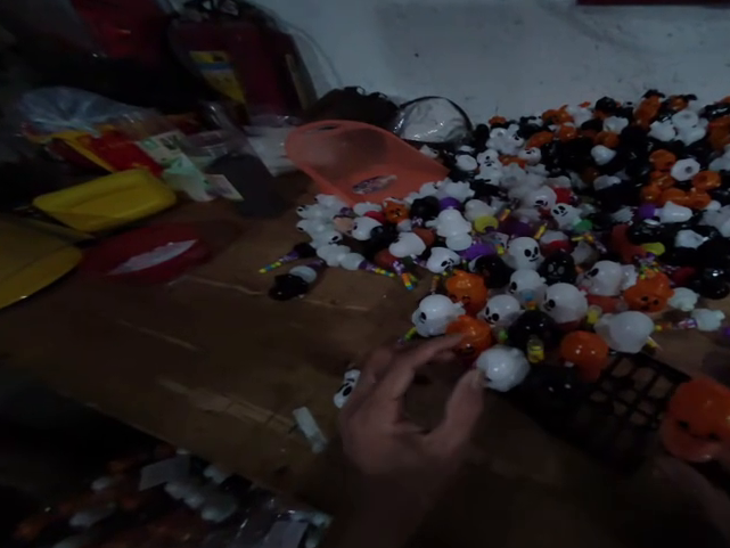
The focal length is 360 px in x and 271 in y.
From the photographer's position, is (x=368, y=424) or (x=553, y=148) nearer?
(x=368, y=424)

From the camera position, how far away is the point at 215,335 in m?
0.50

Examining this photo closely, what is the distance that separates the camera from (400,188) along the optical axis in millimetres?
745

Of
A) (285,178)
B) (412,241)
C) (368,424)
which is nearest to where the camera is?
(368,424)

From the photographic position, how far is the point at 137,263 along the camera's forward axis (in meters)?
0.65

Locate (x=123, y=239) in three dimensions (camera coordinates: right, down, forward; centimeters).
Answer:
(-35.4, -7.4, 73.2)

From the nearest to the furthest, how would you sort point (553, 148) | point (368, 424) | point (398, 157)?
point (368, 424), point (553, 148), point (398, 157)

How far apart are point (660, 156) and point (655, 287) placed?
36.0 centimetres

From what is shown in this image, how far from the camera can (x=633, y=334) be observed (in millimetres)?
207

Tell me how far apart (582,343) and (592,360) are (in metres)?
0.02

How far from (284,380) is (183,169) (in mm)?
601

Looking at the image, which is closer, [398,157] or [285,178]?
[398,157]

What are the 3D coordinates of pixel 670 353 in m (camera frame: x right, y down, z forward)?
(0.290, 0.108, 0.279)

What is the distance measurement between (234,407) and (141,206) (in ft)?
1.74

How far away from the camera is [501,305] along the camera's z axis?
26.8 cm

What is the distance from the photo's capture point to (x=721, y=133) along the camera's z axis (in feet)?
1.25

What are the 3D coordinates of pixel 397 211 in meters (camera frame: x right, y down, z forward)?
(0.046, -0.117, 0.524)

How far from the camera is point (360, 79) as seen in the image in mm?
945

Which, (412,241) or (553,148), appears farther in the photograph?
(553,148)

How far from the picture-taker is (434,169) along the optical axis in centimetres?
71.4

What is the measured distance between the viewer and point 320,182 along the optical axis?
26.70 inches

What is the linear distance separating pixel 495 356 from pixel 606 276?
141mm

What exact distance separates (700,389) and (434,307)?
187mm
